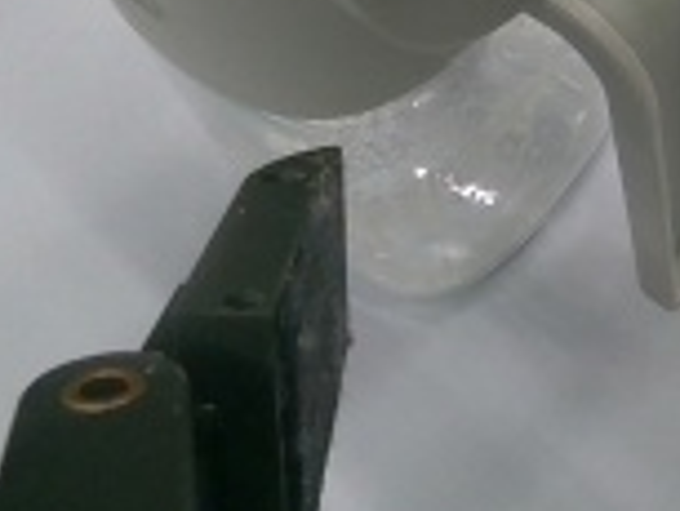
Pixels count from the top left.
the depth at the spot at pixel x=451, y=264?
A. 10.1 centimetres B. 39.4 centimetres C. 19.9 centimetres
C

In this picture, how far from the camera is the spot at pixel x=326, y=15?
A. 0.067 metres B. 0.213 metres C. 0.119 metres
C

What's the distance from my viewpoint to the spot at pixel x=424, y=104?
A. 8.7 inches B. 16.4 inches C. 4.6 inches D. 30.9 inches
A

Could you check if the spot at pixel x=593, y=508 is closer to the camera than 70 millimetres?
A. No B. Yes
A

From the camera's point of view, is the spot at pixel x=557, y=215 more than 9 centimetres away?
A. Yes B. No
A

